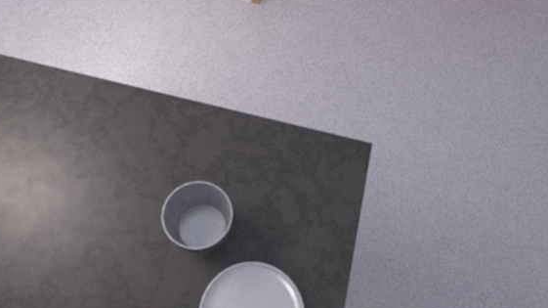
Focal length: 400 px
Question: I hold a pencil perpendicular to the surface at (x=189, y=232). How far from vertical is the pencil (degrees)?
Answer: 0

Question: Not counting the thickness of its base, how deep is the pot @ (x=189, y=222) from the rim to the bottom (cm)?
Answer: 8.5

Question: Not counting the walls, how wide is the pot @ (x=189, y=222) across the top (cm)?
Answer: 11.6

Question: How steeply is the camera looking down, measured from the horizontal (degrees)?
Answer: 65

